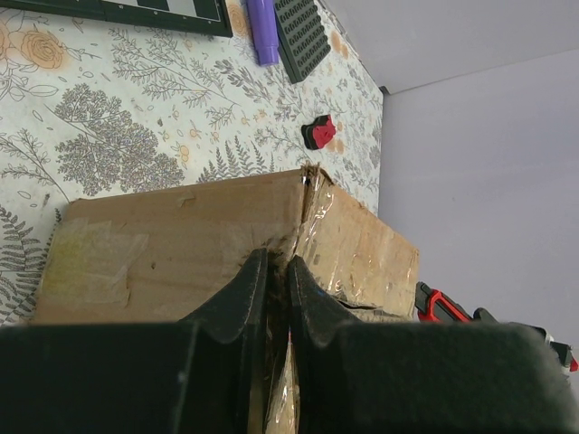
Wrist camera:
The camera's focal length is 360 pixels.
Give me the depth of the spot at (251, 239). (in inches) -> Around 6 in.
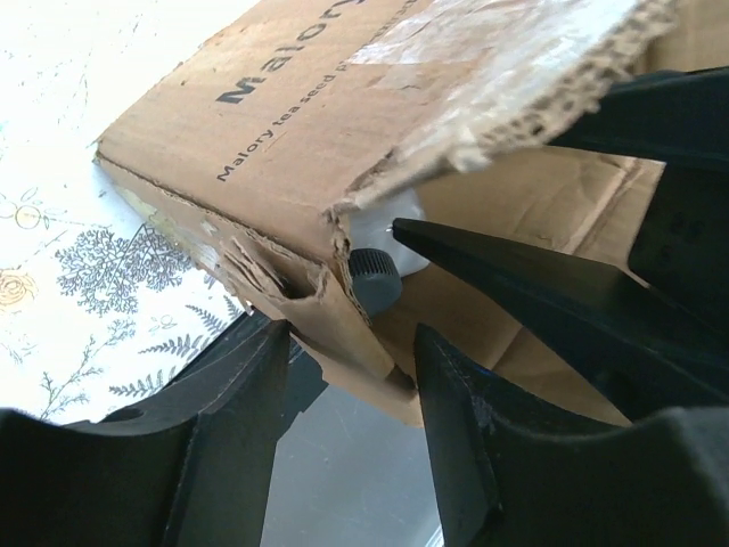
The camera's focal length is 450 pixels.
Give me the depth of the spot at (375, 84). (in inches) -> Around 5 in.
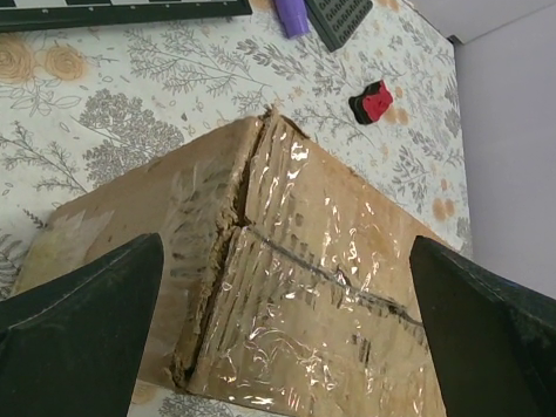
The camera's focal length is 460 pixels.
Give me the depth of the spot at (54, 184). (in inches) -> Around 13 in.
